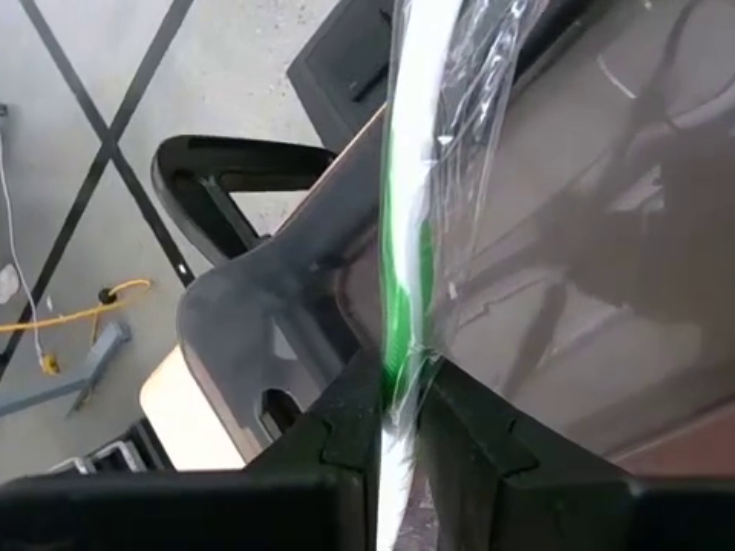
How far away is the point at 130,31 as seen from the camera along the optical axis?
1.559 m

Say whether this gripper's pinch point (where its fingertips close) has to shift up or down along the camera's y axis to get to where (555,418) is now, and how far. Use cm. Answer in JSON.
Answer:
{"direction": "down", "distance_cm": 3.3}

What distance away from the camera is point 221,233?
0.201 metres

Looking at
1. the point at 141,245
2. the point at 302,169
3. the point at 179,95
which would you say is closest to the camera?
the point at 302,169

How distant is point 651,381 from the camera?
16.5 cm

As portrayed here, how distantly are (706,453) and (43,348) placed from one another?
2.644 metres

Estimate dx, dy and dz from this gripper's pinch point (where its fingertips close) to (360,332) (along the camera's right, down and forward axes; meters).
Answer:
(-0.009, 0.005, 0.110)

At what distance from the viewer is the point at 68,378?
193.0 centimetres

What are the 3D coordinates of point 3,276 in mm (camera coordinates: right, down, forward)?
(-1697, 3, 2231)

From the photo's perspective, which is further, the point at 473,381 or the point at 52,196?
the point at 52,196

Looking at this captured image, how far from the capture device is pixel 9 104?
205.5 centimetres

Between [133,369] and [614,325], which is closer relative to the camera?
[614,325]

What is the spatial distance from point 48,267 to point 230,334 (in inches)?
91.92

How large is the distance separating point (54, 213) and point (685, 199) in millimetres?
2322

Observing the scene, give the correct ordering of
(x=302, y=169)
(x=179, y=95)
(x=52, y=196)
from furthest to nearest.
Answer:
(x=52, y=196) > (x=179, y=95) > (x=302, y=169)

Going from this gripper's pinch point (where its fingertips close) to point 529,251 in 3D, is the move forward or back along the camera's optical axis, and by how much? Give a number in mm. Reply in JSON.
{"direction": "forward", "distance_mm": 69}

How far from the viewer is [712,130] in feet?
0.478

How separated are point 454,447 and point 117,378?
2134 millimetres

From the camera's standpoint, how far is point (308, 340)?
0.684ft

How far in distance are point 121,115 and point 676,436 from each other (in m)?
1.851

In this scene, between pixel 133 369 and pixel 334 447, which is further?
pixel 133 369

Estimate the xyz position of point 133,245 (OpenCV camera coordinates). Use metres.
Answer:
(-0.827, -0.106, 1.721)

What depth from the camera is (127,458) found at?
64.54 inches

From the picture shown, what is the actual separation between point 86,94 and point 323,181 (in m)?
1.981

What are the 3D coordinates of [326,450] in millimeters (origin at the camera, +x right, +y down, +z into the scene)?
(-5, 23, 64)

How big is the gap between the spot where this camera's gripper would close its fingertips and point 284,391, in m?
0.096

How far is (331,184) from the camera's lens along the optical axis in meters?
0.152
